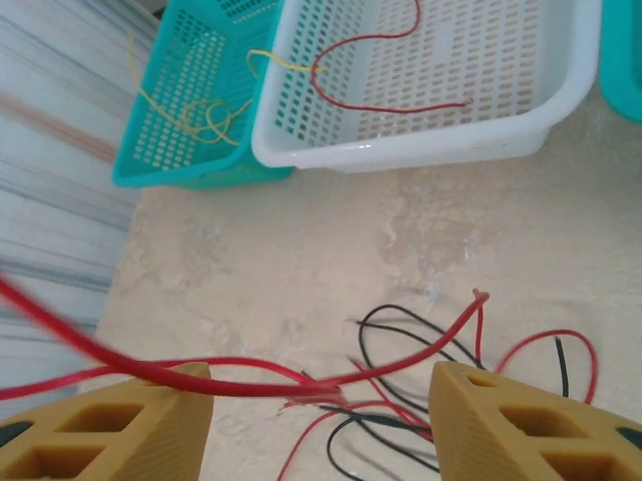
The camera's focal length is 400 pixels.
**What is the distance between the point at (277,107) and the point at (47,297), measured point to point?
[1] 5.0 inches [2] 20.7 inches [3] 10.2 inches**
[2] 20.7 inches

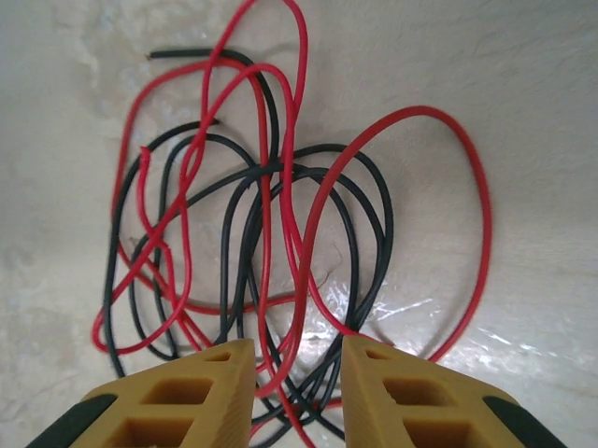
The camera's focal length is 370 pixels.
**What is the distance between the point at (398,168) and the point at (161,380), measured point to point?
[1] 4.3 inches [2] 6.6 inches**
[1] 4.3 inches

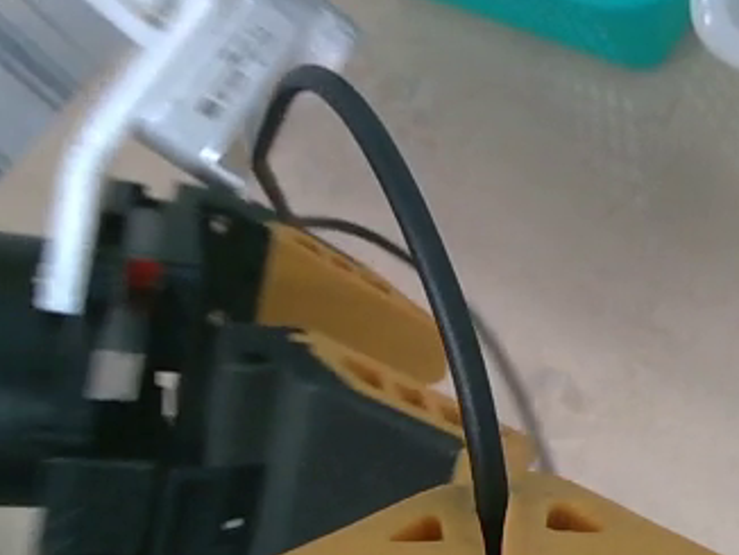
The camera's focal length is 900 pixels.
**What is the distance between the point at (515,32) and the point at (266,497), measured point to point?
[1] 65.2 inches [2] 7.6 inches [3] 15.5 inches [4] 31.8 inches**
[3] 15.5 inches

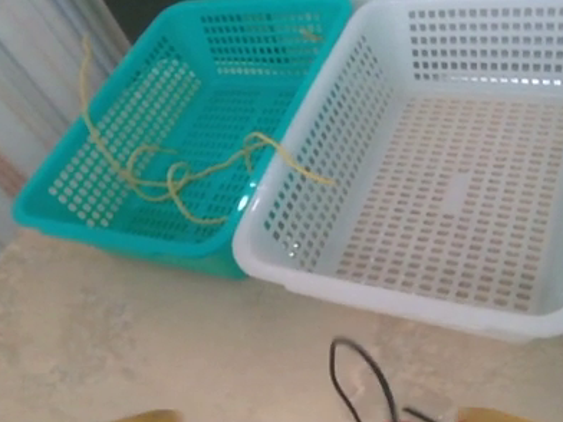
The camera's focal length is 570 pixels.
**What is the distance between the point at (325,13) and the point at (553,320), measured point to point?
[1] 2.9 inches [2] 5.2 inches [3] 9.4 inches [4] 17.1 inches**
[4] 17.1 inches

